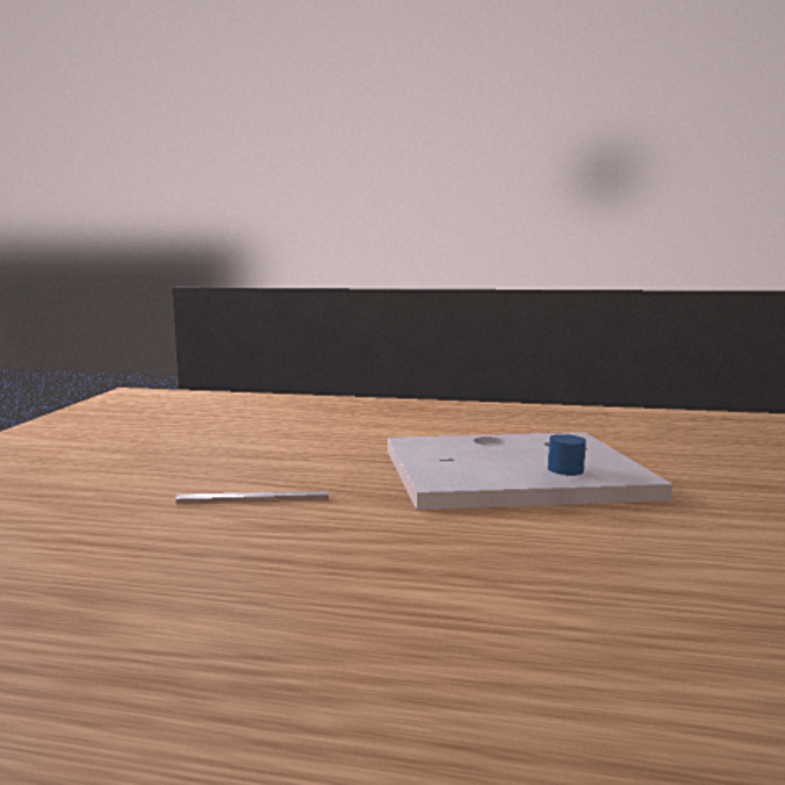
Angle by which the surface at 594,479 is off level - 2 deg
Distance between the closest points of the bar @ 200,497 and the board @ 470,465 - 6.7 centimetres
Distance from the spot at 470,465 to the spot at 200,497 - 23.3 centimetres
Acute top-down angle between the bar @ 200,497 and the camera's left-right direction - 8 deg
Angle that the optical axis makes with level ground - 12 deg
